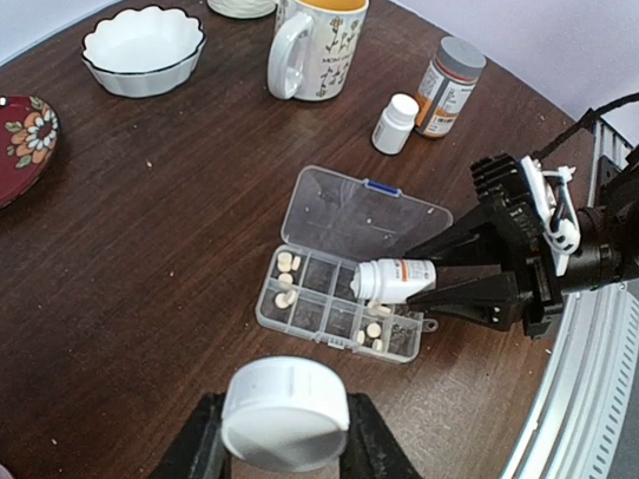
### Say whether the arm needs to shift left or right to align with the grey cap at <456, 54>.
Right

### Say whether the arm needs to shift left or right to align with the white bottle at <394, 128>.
Right

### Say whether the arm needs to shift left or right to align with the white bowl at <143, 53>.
Left

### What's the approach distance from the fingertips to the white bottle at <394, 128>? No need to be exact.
Roughly 308 mm

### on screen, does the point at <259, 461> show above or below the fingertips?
Below

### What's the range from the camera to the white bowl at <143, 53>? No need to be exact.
Roughly 429 mm

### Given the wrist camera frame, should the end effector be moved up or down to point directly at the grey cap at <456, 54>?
Up

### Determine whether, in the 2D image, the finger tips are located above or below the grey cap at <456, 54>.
Below

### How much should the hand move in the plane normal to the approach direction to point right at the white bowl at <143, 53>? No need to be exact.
Left 169 mm, up 77 mm

